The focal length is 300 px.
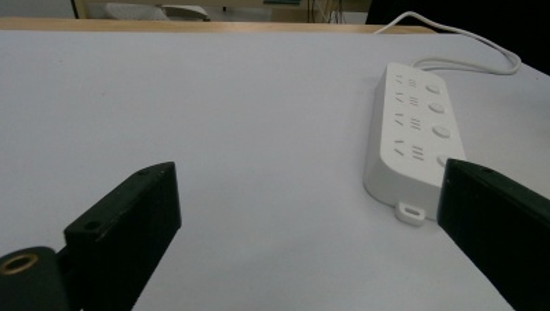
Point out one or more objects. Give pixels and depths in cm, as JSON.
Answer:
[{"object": "strip", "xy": [411, 129], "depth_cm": 24.1}]

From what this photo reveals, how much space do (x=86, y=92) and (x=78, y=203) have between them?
0.408ft

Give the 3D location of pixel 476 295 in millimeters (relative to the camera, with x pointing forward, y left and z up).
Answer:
(173, -119, -83)

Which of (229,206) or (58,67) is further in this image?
(58,67)

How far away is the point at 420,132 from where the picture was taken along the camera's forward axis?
0.787 feet

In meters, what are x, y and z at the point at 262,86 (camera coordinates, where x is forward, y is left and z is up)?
(0.307, 0.013, 0.070)

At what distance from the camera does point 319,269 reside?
16.9 cm

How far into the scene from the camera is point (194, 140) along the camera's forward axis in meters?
0.229

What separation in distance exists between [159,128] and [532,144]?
1.264 feet

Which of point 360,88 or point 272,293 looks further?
point 360,88

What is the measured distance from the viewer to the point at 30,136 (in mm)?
207

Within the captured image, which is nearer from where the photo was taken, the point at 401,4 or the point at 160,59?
the point at 160,59

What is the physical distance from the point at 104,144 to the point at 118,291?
0.175 meters

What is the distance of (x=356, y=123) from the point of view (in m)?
0.291

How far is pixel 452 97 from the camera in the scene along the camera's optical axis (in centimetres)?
37.7

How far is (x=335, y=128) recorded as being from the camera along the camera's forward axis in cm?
27.8

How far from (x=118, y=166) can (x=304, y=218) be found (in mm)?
129

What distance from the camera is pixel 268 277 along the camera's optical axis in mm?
160
